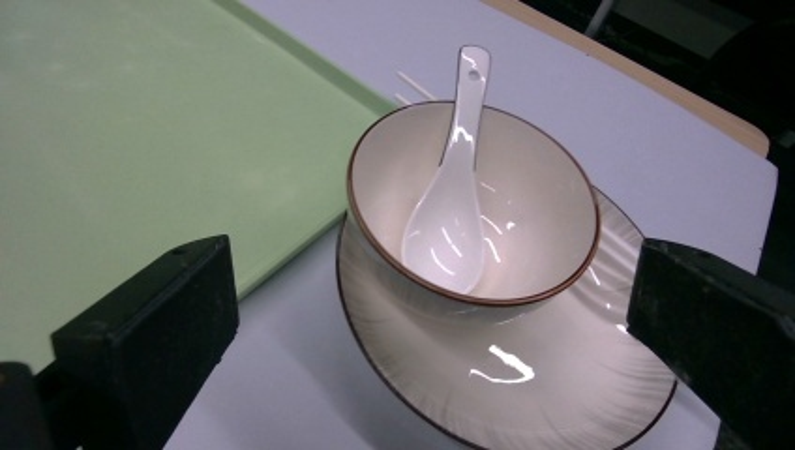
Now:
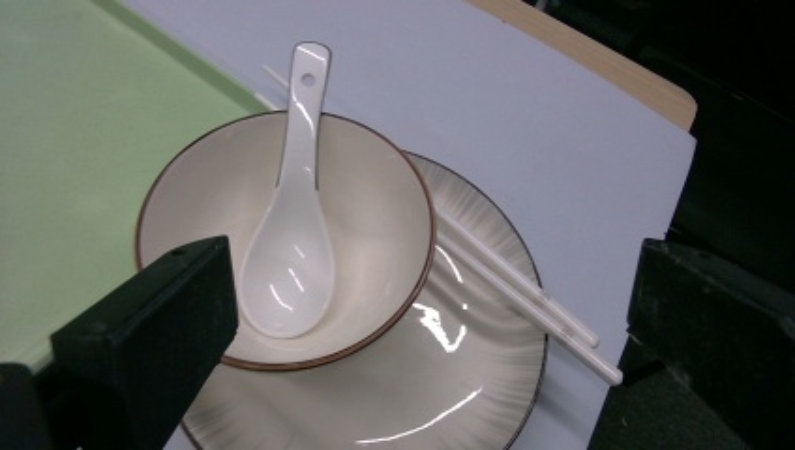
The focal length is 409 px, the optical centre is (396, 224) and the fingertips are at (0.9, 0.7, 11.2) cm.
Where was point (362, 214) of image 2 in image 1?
[513, 197]
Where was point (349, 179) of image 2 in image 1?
[503, 165]
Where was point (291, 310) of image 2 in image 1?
[450, 273]
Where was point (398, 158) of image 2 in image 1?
[555, 149]
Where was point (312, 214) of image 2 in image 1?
[468, 192]
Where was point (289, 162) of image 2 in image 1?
[453, 145]
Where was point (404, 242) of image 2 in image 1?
[559, 228]
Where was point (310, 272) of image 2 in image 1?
[465, 243]
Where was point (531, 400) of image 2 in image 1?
[669, 393]
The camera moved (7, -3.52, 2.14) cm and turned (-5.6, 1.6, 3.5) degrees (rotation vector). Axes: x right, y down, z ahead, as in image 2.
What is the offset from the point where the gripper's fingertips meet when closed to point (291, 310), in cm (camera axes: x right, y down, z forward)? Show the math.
In image 1: (450, 273)
Lens distortion: small
Without the rotation = (450, 273) rotated by (5.6, -1.6, -3.5) degrees = (440, 230)
Shift in x = 440 − 291 = 149 px
Pixels from centre = 440 − 396 = 44 px
Depth = (focal length × move right − pixels from centre × move ahead) ÷ shift = (409 × 7 − 44 × 2.14) ÷ 149 = (2863 − 94.16) ÷ 149 = 2768.84 ÷ 149 = 18.6 cm
Right of the camera = (x − centre x) × depth ÷ focal length = (291 − 396) × 18.6 ÷ 409 = -4.8 cm
Down from the camera = (y − centre y) × depth ÷ focal length = (310 − 224) × 18.6 ÷ 409 = 3.9 cm
From the fingertips = (right, down, depth) − fingertips = (-4.8, 3.9, 18.6) − (0.9, 0.7, 11.2) = (-5.7, 3.2, 7.4) cm
Between the fingers? no
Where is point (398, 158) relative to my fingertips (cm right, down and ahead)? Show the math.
In image 1: (555, 149)
Lens distortion: small
Without the rotation = (555, 149) rotated by (5.6, -1.6, -3.5) degrees = (539, 98)
Shift in x = 539 − 398 = 141 px
Pixels from centre = 539 − 396 = 143 px
Depth = (focal length × move right − pixels from centre × move ahead) ÷ shift = (409 × 7 − 143 × 2.14) ÷ 141 = (2863 − 306.02) ÷ 141 = 2556.98 ÷ 141 = 18.1 cm
Right of the camera = (x − centre x) × depth ÷ focal length = (398 − 396) × 18.1 ÷ 409 = 0.1 cm
Down from the camera = (y − centre y) × depth ÷ focal length = (158 − 224) × 18.1 ÷ 409 = -2.9 cm
From the fingertips = (right, down, depth) − fingertips = (0.1, -2.9, 18.1) − (0.9, 0.7, 11.2) = (-0.8, -3.6, 6.9) cm
Between the fingers? no
